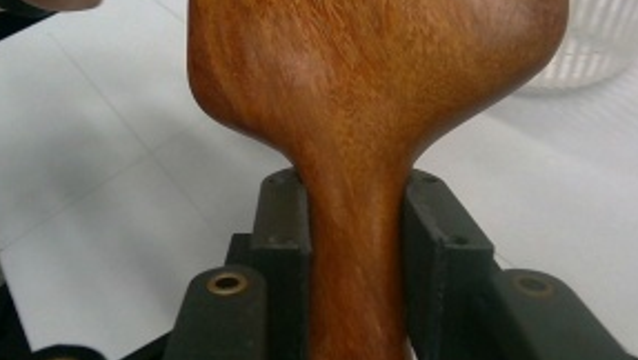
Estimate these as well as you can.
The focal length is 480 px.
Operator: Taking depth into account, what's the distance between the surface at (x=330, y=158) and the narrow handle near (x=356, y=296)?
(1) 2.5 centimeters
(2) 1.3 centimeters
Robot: (1) 2.5 centimeters
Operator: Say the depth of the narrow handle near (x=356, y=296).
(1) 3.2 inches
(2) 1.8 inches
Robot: (1) 3.2 inches
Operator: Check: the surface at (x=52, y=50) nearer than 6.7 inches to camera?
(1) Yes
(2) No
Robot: (2) No
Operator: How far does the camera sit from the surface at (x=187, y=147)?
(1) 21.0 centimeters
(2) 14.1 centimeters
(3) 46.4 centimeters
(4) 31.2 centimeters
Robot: (4) 31.2 centimeters
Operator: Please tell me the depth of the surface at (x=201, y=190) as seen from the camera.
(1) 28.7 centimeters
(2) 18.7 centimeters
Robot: (1) 28.7 centimeters
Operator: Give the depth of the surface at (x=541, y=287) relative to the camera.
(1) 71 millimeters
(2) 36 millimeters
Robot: (1) 71 millimeters
